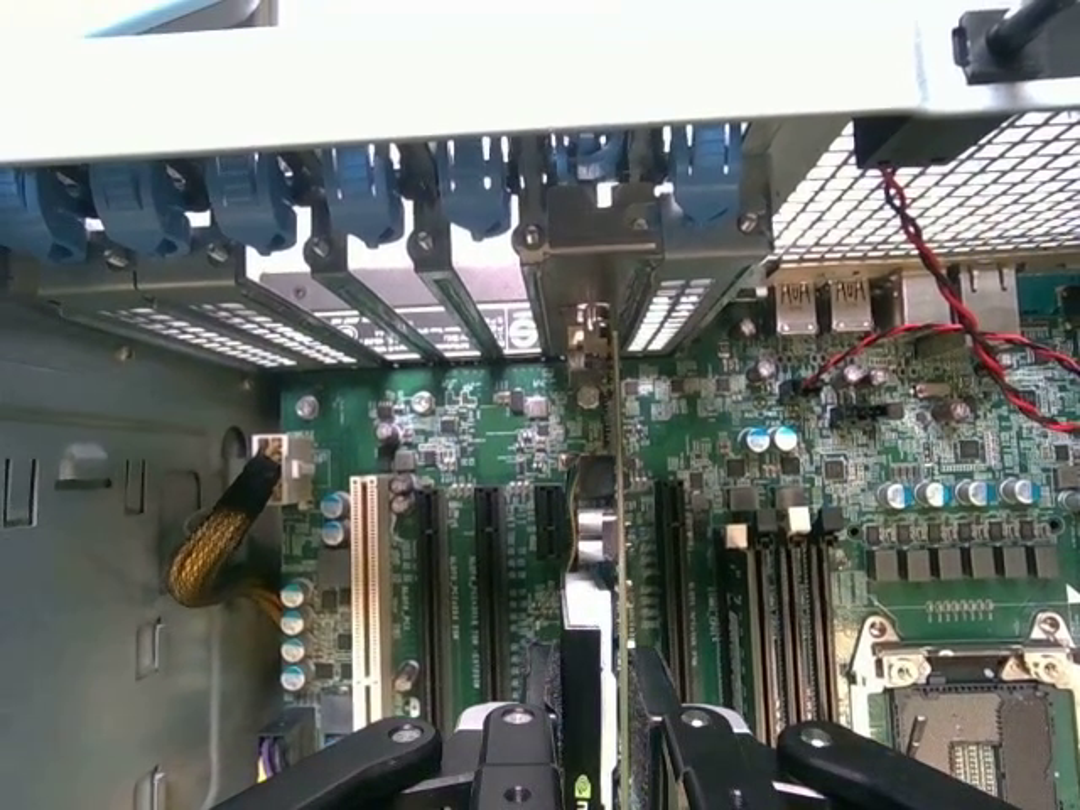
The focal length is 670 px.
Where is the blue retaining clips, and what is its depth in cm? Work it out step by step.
Location: (363, 184)
Opposite edges: (329, 202), (396, 187)
Size in pixels = sqrt((396 - 329)^2 + (202 - 187)^2) = 69 px
True size: about 1.2 cm
Distance = focal length * true size / size in pixels = 670 * 1.2 / 69 = 11.7 cm
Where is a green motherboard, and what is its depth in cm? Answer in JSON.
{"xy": [809, 424], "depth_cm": 22.8}
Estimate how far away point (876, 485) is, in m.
0.225
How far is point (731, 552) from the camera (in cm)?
21.6
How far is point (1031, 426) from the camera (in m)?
0.224
